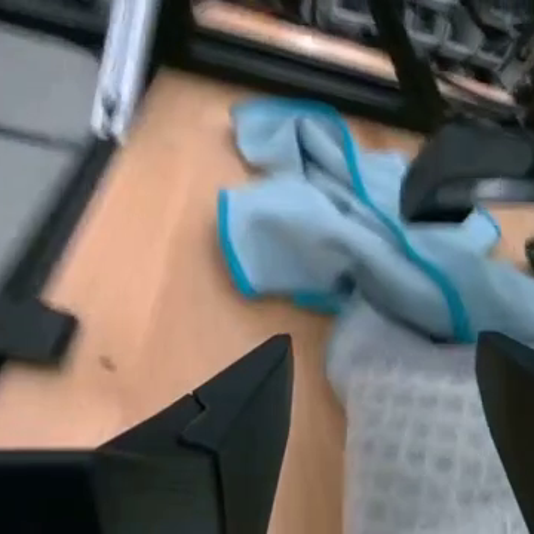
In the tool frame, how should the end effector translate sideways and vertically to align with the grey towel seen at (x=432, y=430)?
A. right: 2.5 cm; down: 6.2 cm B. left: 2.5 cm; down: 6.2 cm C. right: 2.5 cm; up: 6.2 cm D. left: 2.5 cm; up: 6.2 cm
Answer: A. right: 2.5 cm; down: 6.2 cm
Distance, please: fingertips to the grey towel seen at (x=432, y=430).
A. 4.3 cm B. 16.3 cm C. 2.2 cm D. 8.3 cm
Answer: D. 8.3 cm
